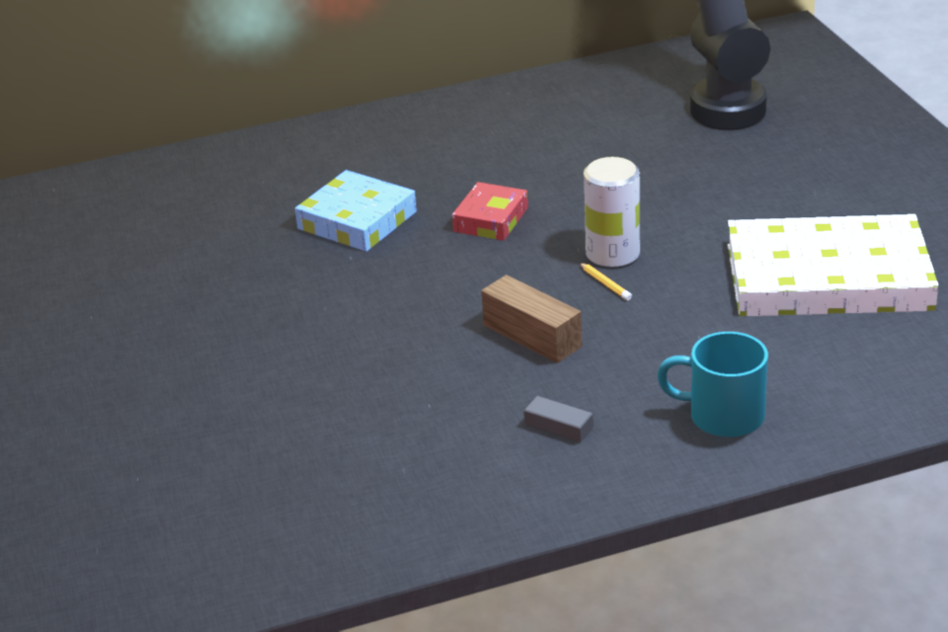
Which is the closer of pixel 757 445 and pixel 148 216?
pixel 757 445

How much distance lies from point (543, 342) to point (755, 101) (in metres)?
0.600

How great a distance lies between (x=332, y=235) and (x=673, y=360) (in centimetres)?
55.3

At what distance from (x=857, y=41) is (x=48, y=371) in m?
2.800

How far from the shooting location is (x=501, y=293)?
206.7 cm

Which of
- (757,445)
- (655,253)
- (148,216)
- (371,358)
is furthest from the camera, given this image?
(148,216)

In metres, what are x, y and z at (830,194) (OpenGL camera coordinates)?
(0.458, 0.156, -2.297)

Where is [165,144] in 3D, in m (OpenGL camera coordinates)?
(-0.431, 0.239, -2.506)

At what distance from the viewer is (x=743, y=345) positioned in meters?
1.927

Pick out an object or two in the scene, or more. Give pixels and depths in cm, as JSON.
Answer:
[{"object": "can", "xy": [611, 212], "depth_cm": 213.7}, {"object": "block", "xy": [531, 318], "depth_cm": 203.0}]

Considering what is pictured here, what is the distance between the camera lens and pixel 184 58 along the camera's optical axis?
2.446 metres

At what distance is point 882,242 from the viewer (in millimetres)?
2136

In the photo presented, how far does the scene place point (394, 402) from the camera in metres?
1.991

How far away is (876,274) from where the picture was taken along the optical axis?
2.082 meters

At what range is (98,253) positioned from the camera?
228.2 cm

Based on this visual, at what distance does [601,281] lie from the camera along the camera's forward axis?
7.067 ft

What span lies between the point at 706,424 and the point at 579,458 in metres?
0.142

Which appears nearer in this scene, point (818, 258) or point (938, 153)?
point (818, 258)
